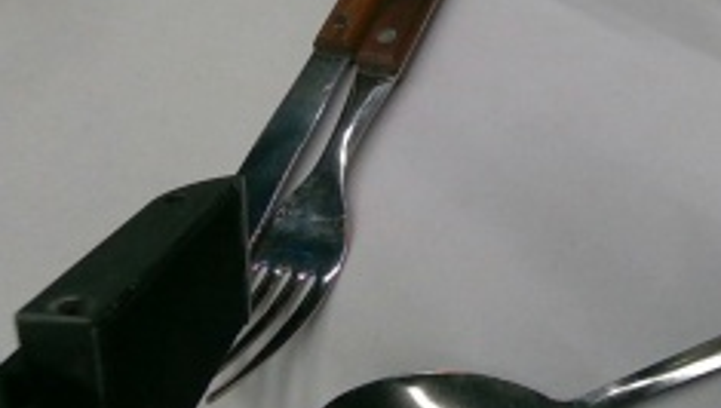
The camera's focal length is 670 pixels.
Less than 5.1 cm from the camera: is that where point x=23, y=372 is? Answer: No
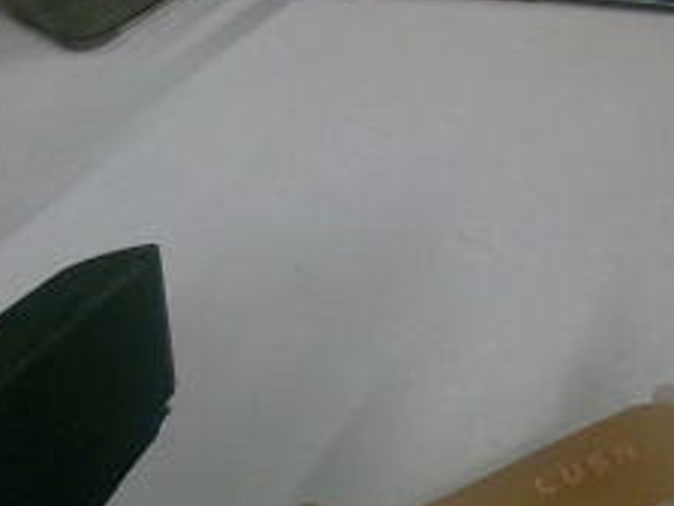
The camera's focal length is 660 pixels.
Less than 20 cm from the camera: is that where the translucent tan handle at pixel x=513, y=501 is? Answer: Yes
